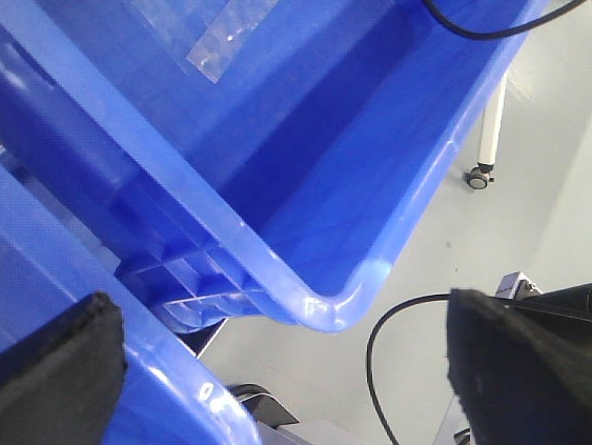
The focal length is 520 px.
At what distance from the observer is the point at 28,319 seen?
25.0 centimetres

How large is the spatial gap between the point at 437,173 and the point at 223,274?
0.431 feet

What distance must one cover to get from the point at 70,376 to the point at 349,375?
1.247 metres

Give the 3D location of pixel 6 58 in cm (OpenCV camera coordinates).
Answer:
(-10.3, -5.8, 18.2)

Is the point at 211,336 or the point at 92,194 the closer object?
the point at 92,194

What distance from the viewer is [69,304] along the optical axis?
17.0cm

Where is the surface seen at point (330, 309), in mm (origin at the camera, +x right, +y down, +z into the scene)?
(15, 37, 223)

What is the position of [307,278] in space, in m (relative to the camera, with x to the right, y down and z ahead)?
(0.006, 0.029, 0.268)

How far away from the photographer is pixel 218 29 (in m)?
0.420

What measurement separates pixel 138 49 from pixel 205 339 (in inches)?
8.34

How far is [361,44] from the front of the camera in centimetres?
51.0

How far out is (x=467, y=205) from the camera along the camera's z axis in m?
1.618

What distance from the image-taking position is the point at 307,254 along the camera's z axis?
0.969ft

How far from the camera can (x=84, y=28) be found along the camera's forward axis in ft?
1.150

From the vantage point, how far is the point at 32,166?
26.6 centimetres

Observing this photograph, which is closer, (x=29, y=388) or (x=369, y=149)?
(x=29, y=388)

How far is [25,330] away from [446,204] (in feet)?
4.689

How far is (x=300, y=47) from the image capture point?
18.41 inches

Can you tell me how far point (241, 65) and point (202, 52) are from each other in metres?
0.035

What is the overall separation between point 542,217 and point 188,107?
1.667 metres

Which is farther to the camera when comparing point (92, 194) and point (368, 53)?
point (368, 53)

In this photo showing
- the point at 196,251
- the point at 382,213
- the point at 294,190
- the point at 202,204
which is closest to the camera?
the point at 202,204

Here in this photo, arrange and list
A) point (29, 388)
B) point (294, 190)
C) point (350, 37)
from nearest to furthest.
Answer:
point (29, 388) → point (294, 190) → point (350, 37)
